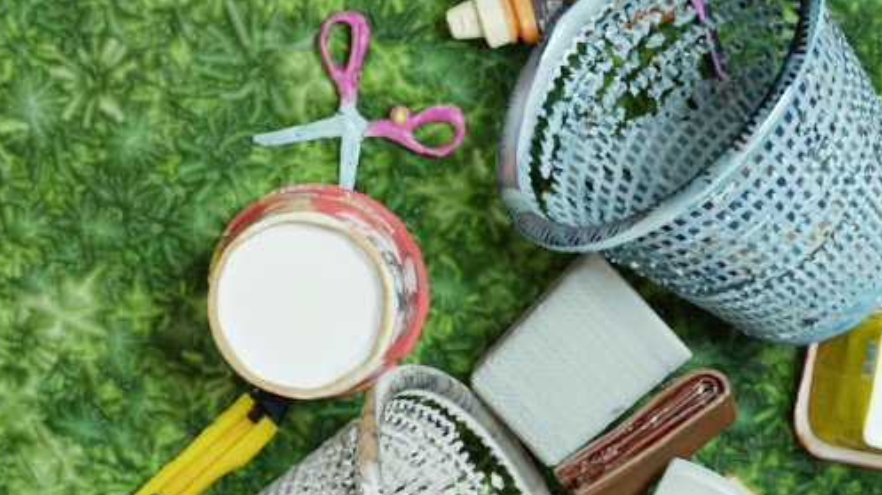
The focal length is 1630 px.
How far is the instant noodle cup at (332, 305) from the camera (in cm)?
98.7
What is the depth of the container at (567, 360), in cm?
102.7
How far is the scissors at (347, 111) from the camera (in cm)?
102.8
